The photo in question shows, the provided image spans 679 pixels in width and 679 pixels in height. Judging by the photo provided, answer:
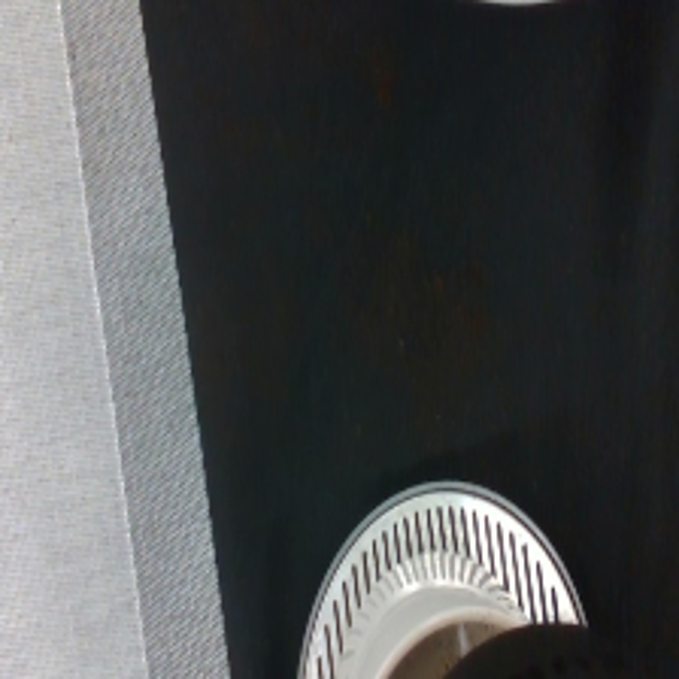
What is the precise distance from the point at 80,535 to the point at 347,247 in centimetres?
17.2

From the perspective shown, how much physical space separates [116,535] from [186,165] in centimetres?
13.5

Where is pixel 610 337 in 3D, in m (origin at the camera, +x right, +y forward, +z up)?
(0.140, 0.404, 0.001)

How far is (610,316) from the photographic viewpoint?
15.92 inches

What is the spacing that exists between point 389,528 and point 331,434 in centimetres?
4.8

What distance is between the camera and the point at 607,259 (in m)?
0.406

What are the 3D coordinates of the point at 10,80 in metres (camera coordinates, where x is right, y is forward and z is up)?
(-0.180, 0.400, 0.092)

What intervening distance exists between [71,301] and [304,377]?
126mm

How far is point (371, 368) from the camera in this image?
0.399 m

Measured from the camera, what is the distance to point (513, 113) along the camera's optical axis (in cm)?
40.7

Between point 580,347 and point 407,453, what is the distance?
0.101 metres

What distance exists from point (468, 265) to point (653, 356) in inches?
4.11

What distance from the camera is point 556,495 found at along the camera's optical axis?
0.400 metres

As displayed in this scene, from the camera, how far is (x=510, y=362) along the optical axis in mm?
402

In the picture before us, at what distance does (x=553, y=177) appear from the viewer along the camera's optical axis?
406 mm

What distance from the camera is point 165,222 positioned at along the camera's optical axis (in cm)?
39.9

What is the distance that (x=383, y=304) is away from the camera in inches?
15.78

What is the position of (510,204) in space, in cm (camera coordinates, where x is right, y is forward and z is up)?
(8.7, 40.5, 4.9)
